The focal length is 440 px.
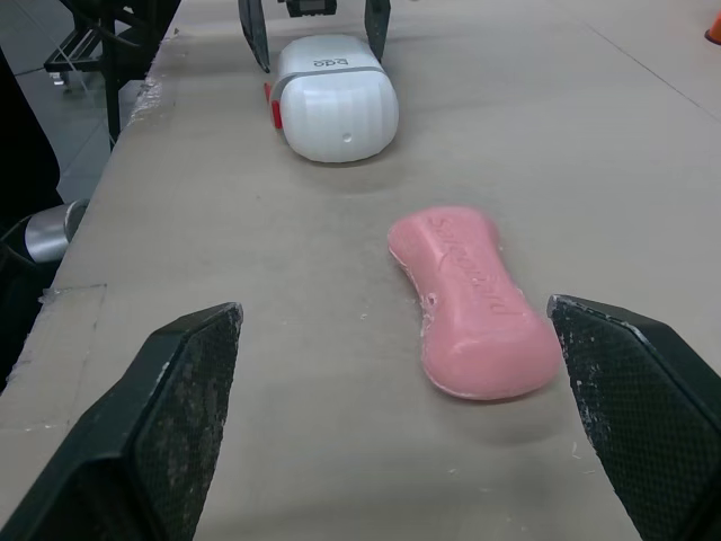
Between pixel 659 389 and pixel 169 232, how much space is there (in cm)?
20.5

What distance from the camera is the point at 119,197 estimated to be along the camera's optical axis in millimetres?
234

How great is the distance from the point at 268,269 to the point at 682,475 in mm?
159

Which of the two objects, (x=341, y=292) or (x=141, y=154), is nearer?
(x=341, y=292)

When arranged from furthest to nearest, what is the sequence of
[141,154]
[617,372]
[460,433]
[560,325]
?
[141,154] > [460,433] > [560,325] > [617,372]

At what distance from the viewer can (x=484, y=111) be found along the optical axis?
11.16 inches

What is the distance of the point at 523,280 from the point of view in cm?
18.0

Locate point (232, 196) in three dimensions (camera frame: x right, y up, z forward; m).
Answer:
(-0.067, 0.039, 0.231)

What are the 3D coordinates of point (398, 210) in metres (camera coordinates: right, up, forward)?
(0.018, 0.030, 0.217)

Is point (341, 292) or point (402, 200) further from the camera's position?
point (402, 200)

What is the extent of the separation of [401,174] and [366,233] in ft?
0.17

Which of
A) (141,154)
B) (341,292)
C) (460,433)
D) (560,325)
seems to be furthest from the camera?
(141,154)

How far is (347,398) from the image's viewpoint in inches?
5.85

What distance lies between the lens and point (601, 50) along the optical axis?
0.35 metres

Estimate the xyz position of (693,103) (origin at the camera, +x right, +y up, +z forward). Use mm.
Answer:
(218, 110, 285)

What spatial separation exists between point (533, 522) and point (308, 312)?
103 millimetres

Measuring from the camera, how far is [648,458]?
6.8 cm

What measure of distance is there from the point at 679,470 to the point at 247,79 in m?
0.34

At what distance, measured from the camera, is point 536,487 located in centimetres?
12.1

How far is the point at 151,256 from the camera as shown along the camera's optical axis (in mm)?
202

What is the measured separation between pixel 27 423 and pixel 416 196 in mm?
184

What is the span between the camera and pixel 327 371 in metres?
0.16

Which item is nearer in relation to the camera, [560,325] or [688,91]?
[560,325]
